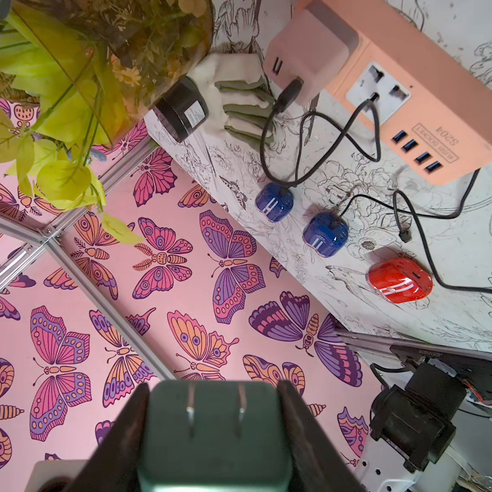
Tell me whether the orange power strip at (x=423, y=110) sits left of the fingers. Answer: nope
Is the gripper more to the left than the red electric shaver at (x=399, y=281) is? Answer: yep
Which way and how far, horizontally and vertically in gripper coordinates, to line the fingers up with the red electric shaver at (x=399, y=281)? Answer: right: 218mm and down: 97mm
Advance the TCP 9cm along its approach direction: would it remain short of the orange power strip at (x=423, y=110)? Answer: yep
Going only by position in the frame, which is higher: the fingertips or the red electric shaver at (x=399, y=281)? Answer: the red electric shaver at (x=399, y=281)
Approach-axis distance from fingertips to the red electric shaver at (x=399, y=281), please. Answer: 212mm
